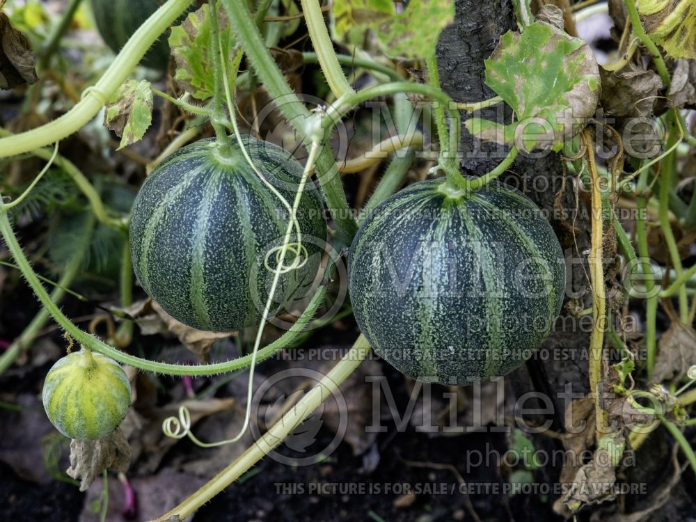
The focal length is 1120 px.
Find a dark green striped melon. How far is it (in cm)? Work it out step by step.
Pixel: (455, 281)
Edge pixels: (349, 285), (564, 279)
Size in the image = sqrt((564 - 349)**2 + (285 - 279)**2) = 215 px
Physical size ~ 12.3 cm
Depth = focal length * physical size / size in the image = 1120 * 12.3 / 215 = 64.1 cm
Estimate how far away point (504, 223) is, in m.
0.643
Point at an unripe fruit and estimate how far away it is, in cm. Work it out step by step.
Pixel: (86, 395)
Edge pixels: (83, 350), (88, 440)
Size in the image = sqrt((88 - 83)**2 + (440 - 350)**2) = 90 px
Physical size ~ 5.5 cm
Depth = focal length * physical size / size in the image = 1120 * 5.5 / 90 = 68.4 cm
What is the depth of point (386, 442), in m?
0.964
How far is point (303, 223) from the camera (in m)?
0.682
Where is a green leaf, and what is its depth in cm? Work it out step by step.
Pixel: (540, 87)
Edge pixels: (511, 145), (565, 33)
Size in the image = sqrt((565 - 511)**2 + (145 - 33)**2) = 124 px
Physical size ~ 6.9 cm
Depth = focal length * physical size / size in the image = 1120 * 6.9 / 124 = 62.3 cm
